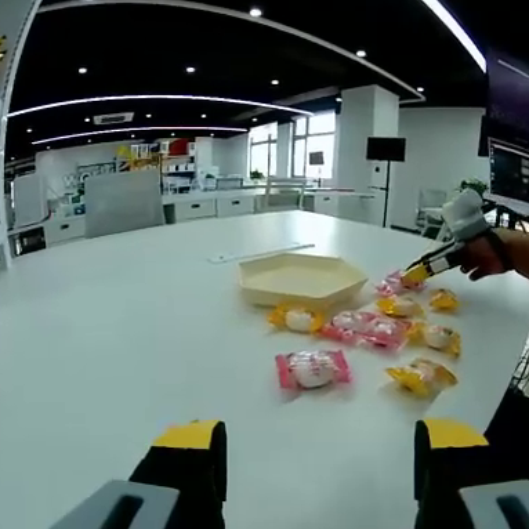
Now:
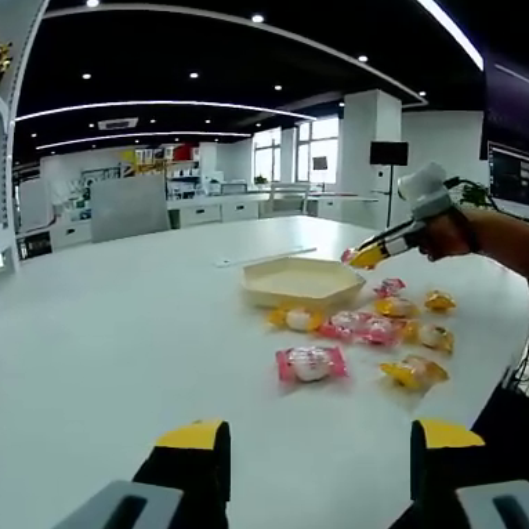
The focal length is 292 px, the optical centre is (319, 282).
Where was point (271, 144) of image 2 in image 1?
[267, 139]
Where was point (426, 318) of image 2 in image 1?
[431, 318]
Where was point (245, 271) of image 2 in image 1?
[241, 268]
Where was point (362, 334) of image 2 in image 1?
[366, 336]
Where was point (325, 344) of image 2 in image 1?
[327, 347]
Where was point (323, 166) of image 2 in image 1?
[320, 161]
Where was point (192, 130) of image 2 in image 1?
[188, 125]
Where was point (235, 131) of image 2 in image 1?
[231, 126]
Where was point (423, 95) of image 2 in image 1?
[421, 91]
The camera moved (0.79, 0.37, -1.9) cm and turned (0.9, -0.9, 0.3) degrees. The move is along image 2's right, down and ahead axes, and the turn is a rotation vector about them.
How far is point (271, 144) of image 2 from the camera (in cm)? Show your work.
Same point in image 1: (267, 139)
Lens distortion: too large to triangulate
Depth by eye ≈ 597.5 cm
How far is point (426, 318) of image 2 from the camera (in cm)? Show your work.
Same point in image 1: (431, 318)
Lens distortion: too large to triangulate
Depth by eye ≈ 42.3 cm
